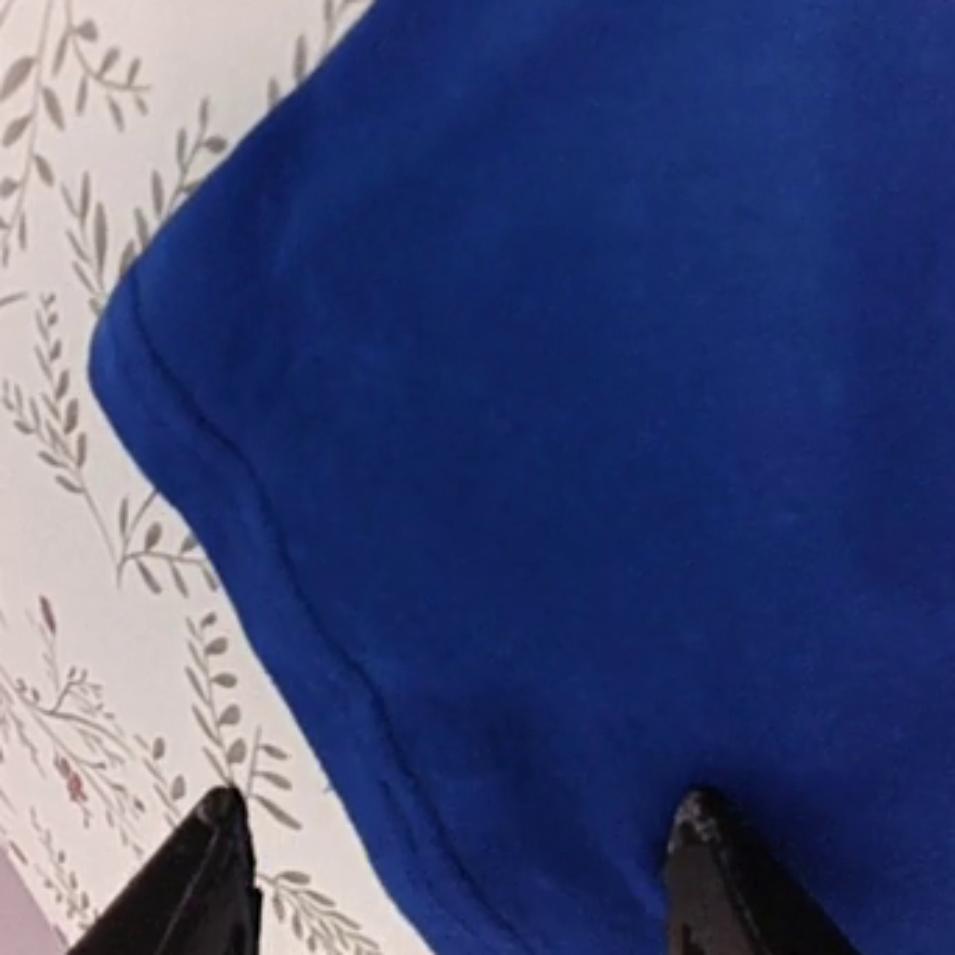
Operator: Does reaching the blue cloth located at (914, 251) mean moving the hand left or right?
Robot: Right, no doubt.
